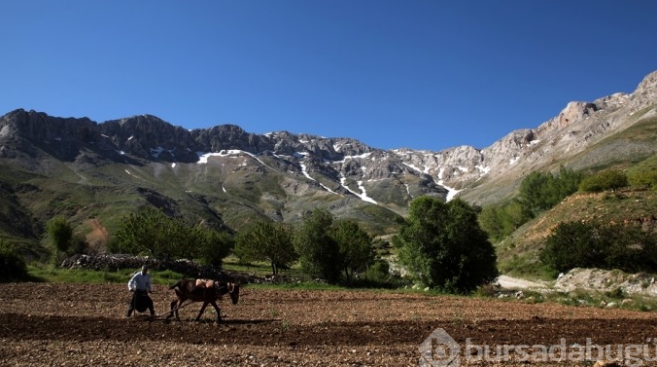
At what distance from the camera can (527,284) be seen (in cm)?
4595

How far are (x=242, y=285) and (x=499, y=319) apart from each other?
23771mm

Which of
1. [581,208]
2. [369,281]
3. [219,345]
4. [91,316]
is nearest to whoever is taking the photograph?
[219,345]

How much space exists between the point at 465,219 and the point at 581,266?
57.4 ft

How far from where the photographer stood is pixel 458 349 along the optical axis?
1285cm

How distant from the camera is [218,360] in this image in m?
10.8

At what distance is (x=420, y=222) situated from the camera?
38.4 metres

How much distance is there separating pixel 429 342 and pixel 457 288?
24.2 metres

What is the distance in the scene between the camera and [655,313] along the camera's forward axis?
73.9 ft

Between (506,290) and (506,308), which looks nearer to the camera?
(506,308)

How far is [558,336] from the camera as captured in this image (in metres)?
14.7

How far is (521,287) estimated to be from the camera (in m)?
42.0

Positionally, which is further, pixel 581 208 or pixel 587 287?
pixel 581 208

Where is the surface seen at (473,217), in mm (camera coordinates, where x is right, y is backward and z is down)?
(13283, -38410, 3124)

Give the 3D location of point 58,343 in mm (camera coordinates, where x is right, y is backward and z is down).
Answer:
(-8074, -12345, 4773)

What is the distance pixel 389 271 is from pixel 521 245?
69.9 feet

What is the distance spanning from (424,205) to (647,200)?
114ft

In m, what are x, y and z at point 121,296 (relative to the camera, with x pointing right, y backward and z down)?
(-11.83, -23.67, 6.46)

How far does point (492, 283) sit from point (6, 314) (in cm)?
4022

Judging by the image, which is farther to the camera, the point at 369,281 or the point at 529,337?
the point at 369,281

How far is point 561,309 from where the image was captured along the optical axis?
2362cm

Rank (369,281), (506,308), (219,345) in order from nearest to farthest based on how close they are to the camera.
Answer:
(219,345)
(506,308)
(369,281)

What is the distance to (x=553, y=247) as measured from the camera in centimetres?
4802
